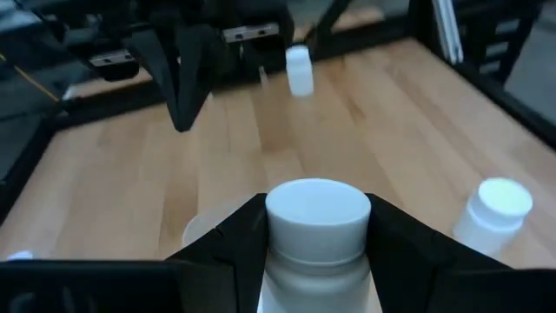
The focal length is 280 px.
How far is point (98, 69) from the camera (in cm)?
25.0
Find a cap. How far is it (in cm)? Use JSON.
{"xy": [317, 208], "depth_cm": 9.3}
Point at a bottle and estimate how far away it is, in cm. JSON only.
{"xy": [317, 277], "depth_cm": 8.9}
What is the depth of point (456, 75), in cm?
44.6
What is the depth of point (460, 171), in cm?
32.5
